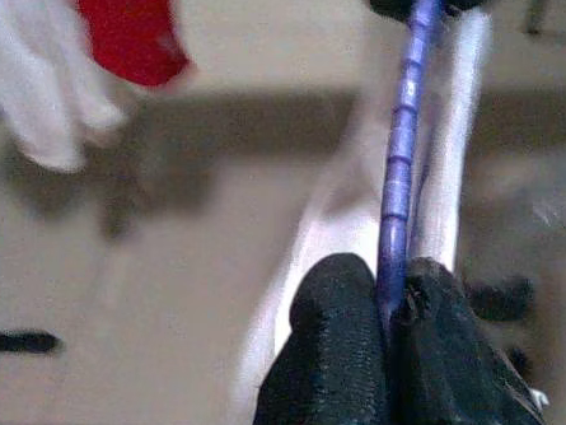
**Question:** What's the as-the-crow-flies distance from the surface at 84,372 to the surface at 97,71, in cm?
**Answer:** 57.6 cm

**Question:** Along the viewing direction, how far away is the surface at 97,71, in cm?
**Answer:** 61.0 cm

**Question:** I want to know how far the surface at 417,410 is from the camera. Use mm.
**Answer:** 59 mm

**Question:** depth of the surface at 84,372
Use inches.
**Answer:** 37.1 in

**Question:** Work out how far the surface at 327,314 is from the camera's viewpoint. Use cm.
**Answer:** 7.0 cm

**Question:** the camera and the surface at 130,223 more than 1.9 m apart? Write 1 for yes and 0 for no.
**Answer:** 0

